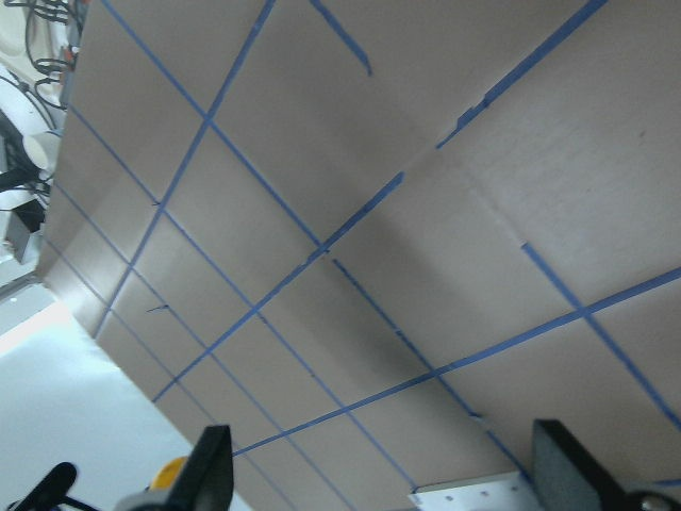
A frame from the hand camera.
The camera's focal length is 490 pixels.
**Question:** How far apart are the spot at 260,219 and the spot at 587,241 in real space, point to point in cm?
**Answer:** 44

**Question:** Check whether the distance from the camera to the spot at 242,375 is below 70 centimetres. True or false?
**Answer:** false

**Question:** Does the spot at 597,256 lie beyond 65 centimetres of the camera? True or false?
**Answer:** false

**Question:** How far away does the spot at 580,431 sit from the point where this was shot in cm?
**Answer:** 62

